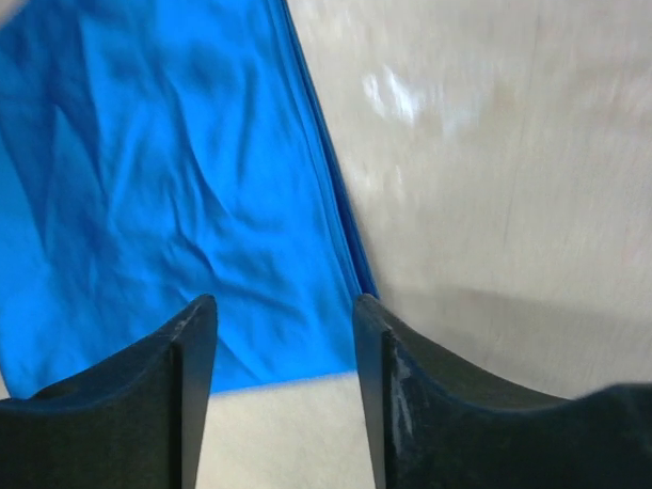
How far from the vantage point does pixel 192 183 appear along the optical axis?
221 mm

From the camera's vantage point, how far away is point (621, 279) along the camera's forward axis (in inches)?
5.95

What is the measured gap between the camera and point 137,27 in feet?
0.746

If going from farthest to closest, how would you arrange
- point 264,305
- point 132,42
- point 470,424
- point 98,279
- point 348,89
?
point 98,279 → point 132,42 → point 264,305 → point 348,89 → point 470,424

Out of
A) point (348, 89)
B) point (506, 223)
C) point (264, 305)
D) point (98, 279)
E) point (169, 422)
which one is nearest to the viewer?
point (169, 422)

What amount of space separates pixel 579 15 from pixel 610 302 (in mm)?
90

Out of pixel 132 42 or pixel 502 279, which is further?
pixel 132 42

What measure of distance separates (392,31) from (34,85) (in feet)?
0.725

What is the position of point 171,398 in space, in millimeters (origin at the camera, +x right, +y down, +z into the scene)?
(-31, 31, 90)

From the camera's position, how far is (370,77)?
180mm

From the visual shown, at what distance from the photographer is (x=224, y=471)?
228mm

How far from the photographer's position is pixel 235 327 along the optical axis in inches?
8.43

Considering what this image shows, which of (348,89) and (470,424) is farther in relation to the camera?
(348,89)

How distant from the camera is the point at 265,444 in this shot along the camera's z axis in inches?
8.49

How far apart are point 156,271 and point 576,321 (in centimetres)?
18.8

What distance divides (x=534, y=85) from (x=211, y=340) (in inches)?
5.18

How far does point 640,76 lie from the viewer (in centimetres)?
14.5

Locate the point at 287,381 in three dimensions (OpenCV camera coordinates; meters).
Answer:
(-0.017, 0.061, 0.205)

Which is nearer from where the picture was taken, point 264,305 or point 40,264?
point 264,305

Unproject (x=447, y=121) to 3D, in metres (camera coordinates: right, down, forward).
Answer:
(0.043, -0.044, 0.169)

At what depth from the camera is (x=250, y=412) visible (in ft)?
0.715

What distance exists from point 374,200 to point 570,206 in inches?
2.62

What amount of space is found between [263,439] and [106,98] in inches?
7.63
